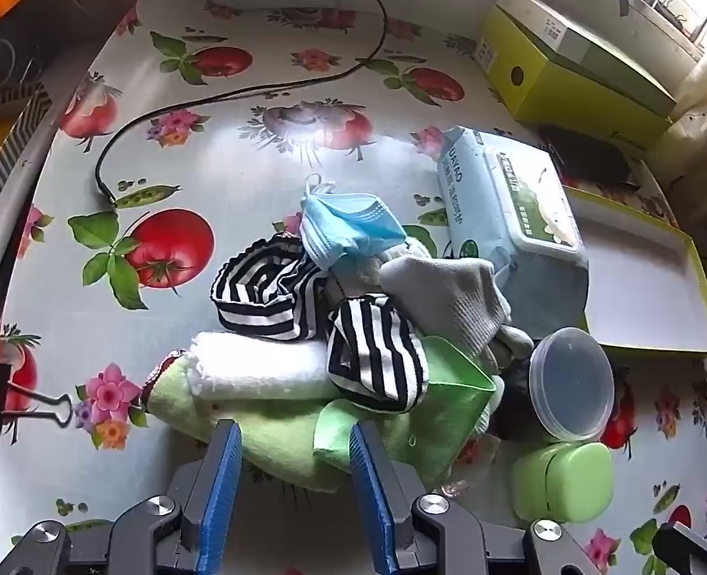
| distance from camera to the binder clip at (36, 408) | 0.191 metres |
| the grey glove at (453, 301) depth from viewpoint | 0.193 metres |
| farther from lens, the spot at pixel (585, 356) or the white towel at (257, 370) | The spot at pixel (585, 356) |
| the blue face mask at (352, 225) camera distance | 0.222 metres |
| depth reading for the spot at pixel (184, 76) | 0.347 metres |
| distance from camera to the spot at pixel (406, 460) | 0.187 metres |
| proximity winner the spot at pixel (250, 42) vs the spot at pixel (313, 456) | The spot at pixel (313, 456) |
